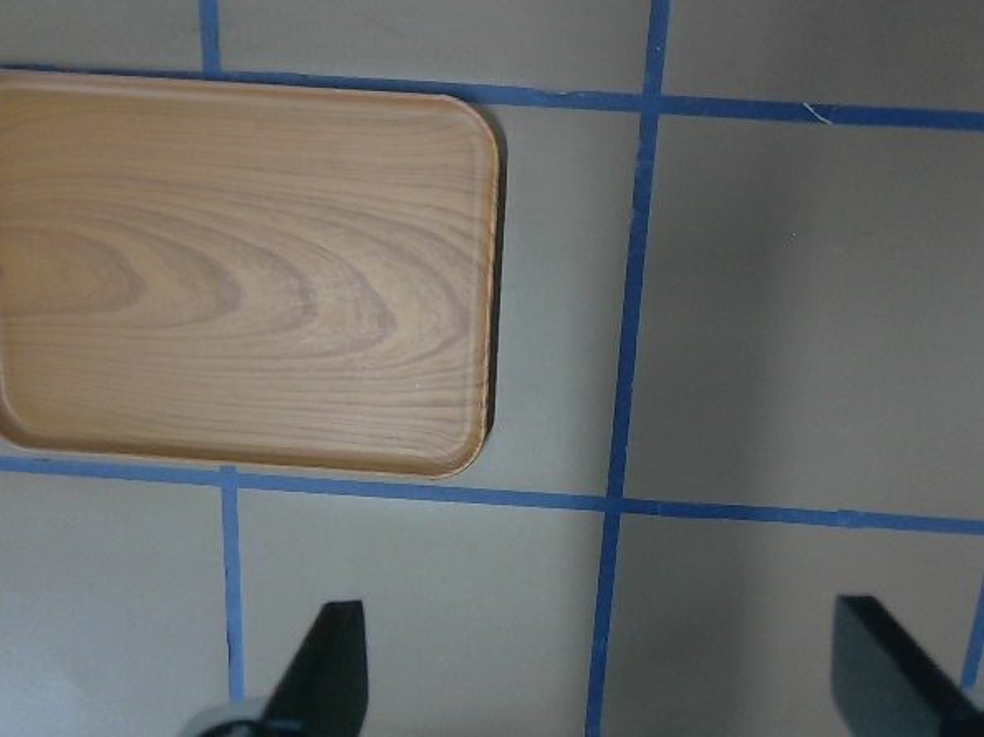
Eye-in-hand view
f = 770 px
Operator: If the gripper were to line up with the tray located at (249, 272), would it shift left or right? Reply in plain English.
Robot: Relative to the gripper, the tray located at (249, 272) is on the left.
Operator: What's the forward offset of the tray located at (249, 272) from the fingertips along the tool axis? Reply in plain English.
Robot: Depth-wise, along the approach, the tray located at (249, 272) lies in front of the fingers by 29.9 centimeters.
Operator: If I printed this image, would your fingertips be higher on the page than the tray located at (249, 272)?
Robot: No.
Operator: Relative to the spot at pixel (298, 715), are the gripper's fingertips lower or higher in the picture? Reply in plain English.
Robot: In the picture, the gripper's fingertips appear higher than the spot at pixel (298, 715).
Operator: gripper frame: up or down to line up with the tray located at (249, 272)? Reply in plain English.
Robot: In the gripper's own frame, pointing straight at the tray located at (249, 272) requires the gripper to move up.
